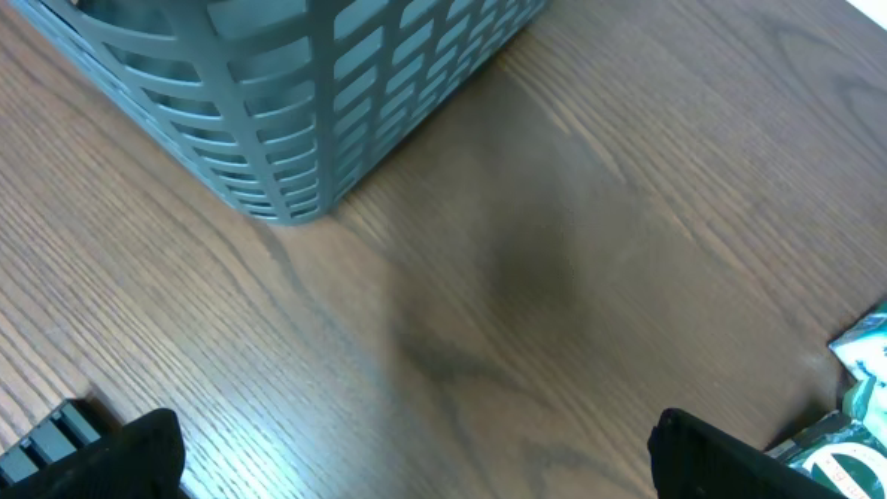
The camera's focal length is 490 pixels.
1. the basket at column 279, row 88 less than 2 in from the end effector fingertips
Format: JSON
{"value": false}
